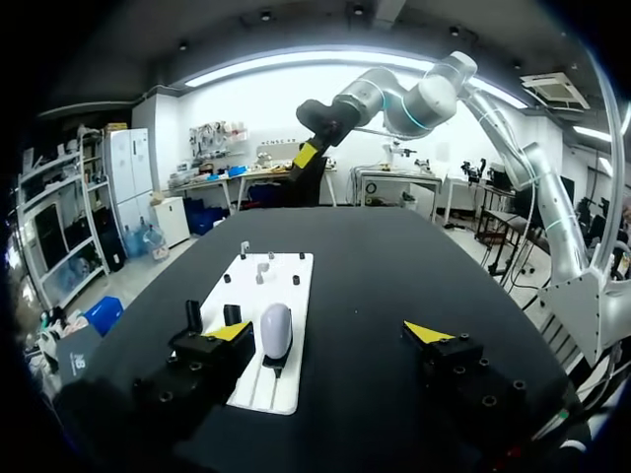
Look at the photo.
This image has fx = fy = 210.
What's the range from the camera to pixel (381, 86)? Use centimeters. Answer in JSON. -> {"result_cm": 34.8}
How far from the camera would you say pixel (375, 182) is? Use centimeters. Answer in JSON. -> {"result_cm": 279.2}
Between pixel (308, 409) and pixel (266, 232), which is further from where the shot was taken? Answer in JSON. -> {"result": "pixel (266, 232)"}
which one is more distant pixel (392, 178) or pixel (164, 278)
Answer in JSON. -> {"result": "pixel (392, 178)"}
